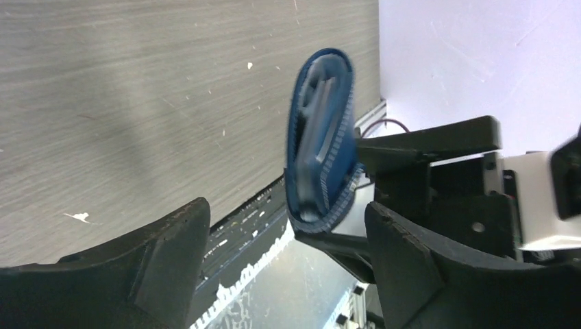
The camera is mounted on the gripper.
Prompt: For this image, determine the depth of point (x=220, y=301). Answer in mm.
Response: 438 mm

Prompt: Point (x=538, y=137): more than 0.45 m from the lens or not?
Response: yep

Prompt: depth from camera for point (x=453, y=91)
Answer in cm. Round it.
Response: 77 cm

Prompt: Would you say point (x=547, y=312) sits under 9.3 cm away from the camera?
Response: yep

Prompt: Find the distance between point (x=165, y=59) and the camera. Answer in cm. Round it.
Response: 32 cm

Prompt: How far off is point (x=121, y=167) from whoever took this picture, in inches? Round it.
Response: 12 in

